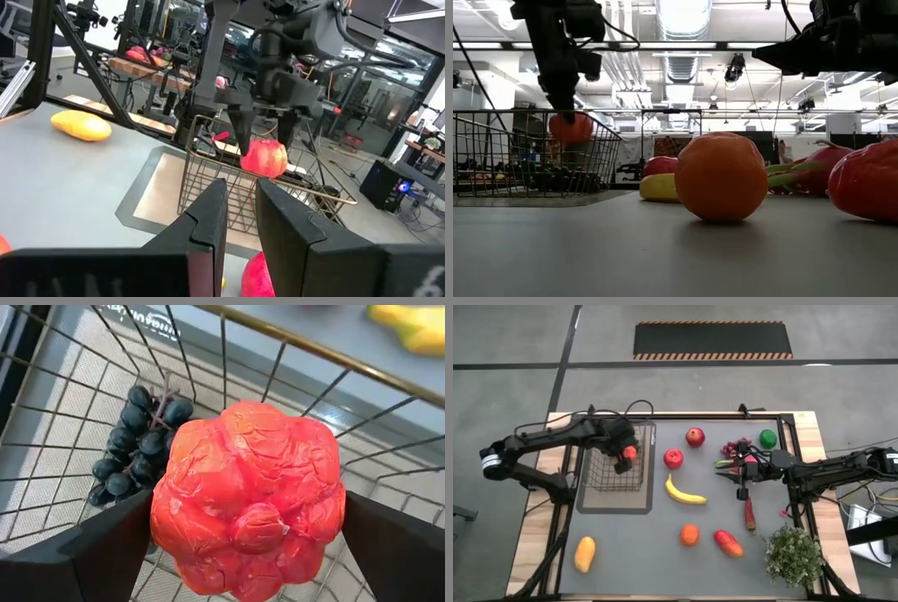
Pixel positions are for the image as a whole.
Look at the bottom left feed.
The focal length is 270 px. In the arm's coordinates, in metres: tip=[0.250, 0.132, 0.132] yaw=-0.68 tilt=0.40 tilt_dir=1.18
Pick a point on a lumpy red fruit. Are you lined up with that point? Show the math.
Lumpy red fruit: pixel (250, 498)
Spot straight below the gripper: (247, 502)
Offset right in the image ≈ 0.001 m
Offset up in the image ≈ 0.005 m
Image right, in the arm's axes = (cos(yaw), sin(yaw)) = (cos(-0.68), sin(-0.68)) = (0.778, -0.629)
Image up, in the arm's axes = (-sin(yaw), cos(yaw)) = (0.629, 0.778)
Move = offset right × image right + offset up × image up = 0.001 × (0.778, -0.629) + 0.005 × (0.629, 0.778) = (0.004, 0.003) m
Target = tip + move = (0.250, 0.132) + (0.004, 0.003) = (0.254, 0.135) m
Distance to move = √(0.004² + 0.003²) = 0.005 m
Lined up (within 0.02 m)? 0.005 < 0.02, so yes
